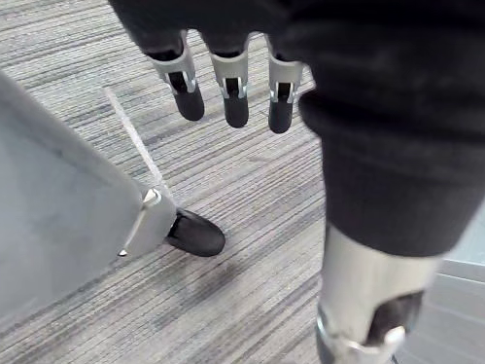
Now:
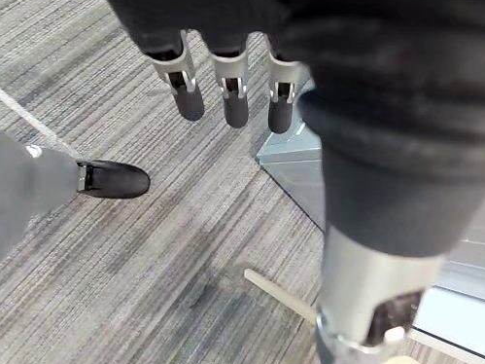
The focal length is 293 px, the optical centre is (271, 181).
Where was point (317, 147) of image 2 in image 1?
hidden
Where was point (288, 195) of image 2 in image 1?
hidden
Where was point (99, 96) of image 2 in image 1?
[209, 152]
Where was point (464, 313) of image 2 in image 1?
out of view
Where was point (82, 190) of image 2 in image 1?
[165, 236]
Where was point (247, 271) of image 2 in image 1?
out of view
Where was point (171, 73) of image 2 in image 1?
on the gripper
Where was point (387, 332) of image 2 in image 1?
on the gripper
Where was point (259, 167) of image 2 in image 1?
hidden
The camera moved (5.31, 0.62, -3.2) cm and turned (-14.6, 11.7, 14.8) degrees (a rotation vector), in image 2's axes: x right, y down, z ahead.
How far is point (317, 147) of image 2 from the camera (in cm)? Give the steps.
Same point in image 1: hidden, so can't triangulate
Depth ≈ 55.6 cm
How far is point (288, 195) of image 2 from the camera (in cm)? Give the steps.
Same point in image 1: hidden, so can't triangulate
Depth ≈ 79.5 cm
